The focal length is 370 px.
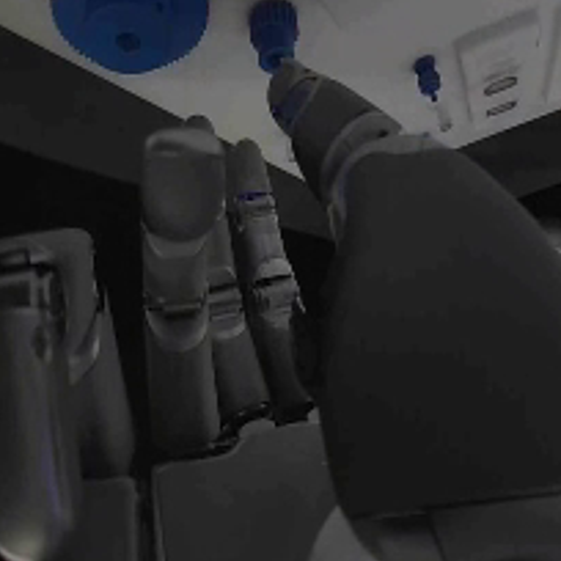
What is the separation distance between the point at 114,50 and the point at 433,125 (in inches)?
9.54

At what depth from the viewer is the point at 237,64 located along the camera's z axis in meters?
0.173

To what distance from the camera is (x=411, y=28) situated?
0.162m

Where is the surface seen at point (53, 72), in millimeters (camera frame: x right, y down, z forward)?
(-114, -75, 153)

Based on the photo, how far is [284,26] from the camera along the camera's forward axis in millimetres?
138

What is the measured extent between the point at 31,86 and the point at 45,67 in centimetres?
1.9

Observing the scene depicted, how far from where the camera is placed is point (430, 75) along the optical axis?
0.185 metres

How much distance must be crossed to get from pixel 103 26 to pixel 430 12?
0.488 feet

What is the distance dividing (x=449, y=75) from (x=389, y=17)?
77 mm

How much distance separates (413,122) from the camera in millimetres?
263

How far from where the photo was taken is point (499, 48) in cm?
16.8

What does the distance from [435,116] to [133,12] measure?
0.228m

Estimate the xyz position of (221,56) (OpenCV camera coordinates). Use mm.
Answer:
(-31, -85, 165)

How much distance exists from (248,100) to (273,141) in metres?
0.055

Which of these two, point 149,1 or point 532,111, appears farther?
point 532,111

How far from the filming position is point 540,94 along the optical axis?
234mm

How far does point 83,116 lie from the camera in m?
0.192

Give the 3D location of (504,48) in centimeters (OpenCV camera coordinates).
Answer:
(12.7, -10.4, 16.7)

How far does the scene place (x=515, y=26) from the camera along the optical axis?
0.504 feet
